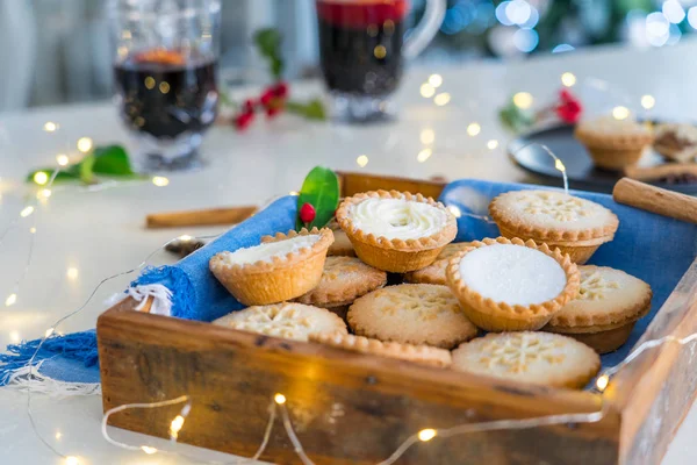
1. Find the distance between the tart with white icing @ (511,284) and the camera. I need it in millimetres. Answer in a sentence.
Its depth is about 697 millimeters.
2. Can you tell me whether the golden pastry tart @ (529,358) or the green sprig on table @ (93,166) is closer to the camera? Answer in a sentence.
The golden pastry tart is closer to the camera.
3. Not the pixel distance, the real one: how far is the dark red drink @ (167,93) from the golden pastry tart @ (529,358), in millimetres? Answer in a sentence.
The distance is about 440 millimeters.
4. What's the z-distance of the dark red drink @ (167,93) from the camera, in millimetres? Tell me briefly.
1005 millimeters or so.
